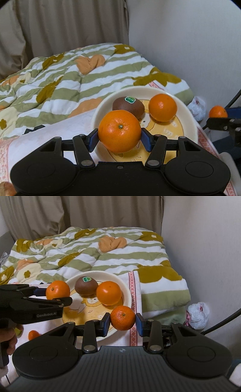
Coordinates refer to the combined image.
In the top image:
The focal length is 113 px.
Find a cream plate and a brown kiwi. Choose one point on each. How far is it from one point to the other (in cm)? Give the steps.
Cream plate: at (189, 119), depth ≈ 20.0 cm
Brown kiwi: at (129, 105), depth ≈ 20.5 cm
Difference in the image plane ≈ 12.8 cm
Depth difference = 20.5 - 20.0 = 0.5 cm
Distance = √(difference in the image plane² + depth difference²) = √(12.8² + 0.5²) = 12.8 cm
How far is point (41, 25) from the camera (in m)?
0.70
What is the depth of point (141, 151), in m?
0.19
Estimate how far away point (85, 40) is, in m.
1.08
